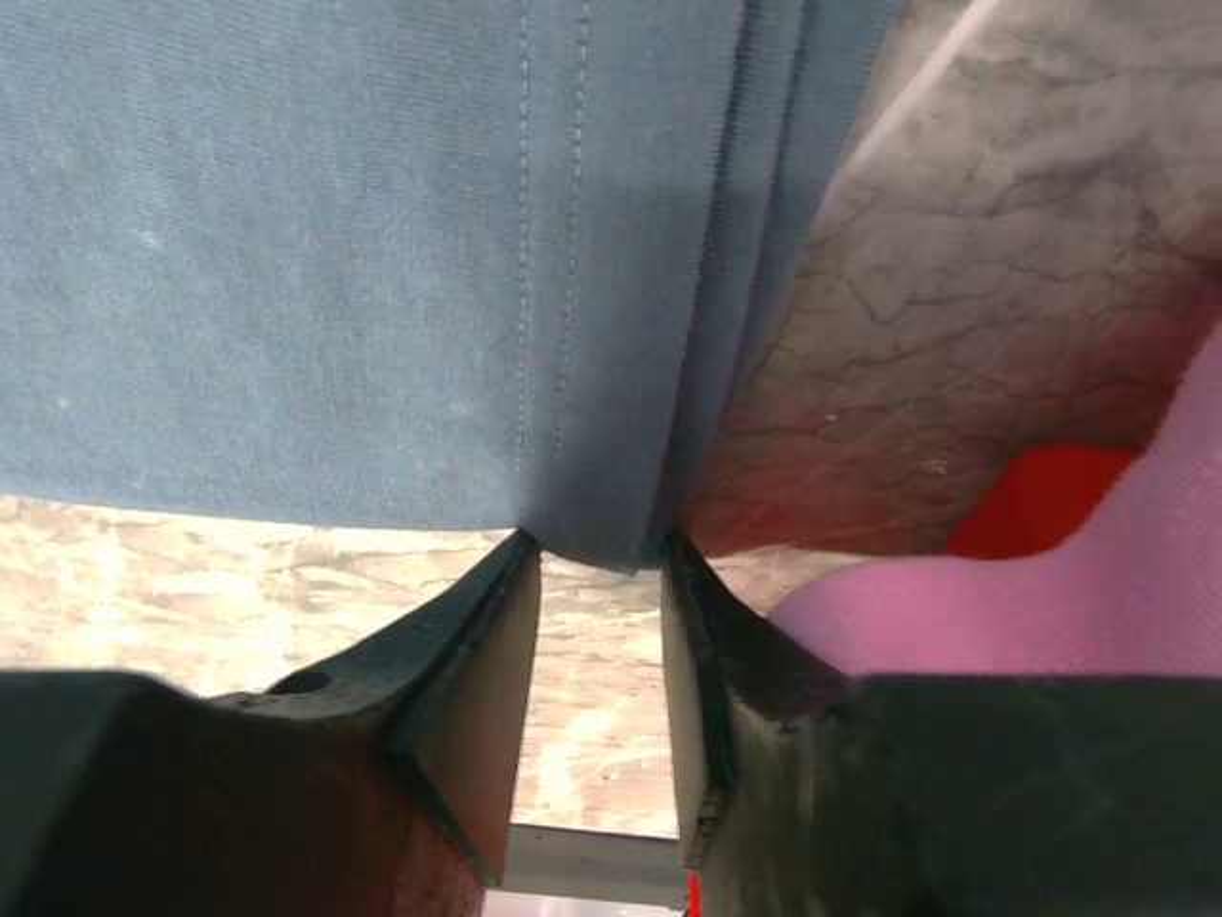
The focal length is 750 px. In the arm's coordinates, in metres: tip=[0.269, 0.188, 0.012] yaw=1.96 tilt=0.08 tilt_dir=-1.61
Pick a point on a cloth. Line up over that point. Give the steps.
Cloth: at (1121, 600)
Where the gripper would land: (599, 548)
Gap right in the picture ≈ 0.061 m
Gap up in the picture ≈ 0.056 m (measured parallel to the ground, though from here the point appears below the landing spot)
Picture right, in the arm's axes = (cos(yaw), sin(yaw)) = (cos(1.96), sin(1.96)) = (-0.379, 0.925)
Picture up, in the arm's axes = (-sin(yaw), cos(yaw)) = (-0.925, -0.379)
Move = gap right · picture right + gap up · picture up = 0.061 · (-0.379, 0.925) + 0.056 · (-0.925, -0.379) = (-0.075, 0.035) m
Target = tip + move = (0.269, 0.188) + (-0.075, 0.035) = (0.194, 0.223) m
Distance to move = √((-0.075)² + 0.035²) = 0.083 m
Lined up before the move (within 0.02 m)? 0.083 ≥ 0.02, so no
